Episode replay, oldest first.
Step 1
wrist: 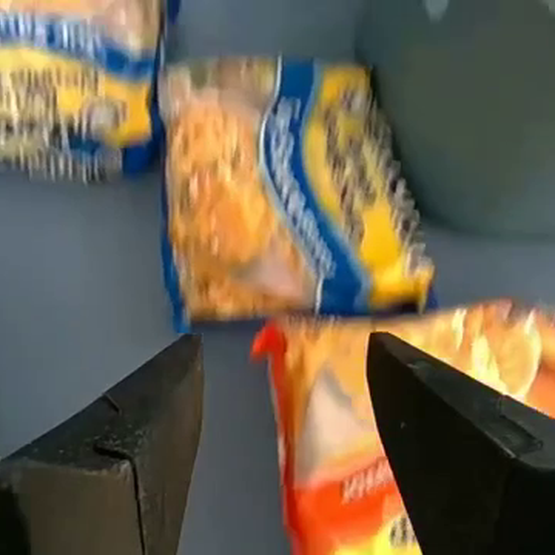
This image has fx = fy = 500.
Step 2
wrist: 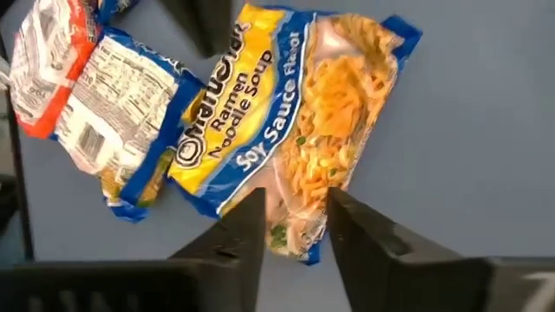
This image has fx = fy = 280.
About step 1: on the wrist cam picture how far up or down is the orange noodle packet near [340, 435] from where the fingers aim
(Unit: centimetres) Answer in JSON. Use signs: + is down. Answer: {"down_cm": 4.7}
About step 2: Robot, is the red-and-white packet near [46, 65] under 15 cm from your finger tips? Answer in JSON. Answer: {"answer": false}
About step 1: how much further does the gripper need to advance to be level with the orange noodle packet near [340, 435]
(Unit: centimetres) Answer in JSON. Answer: {"answer_cm": 3.5}
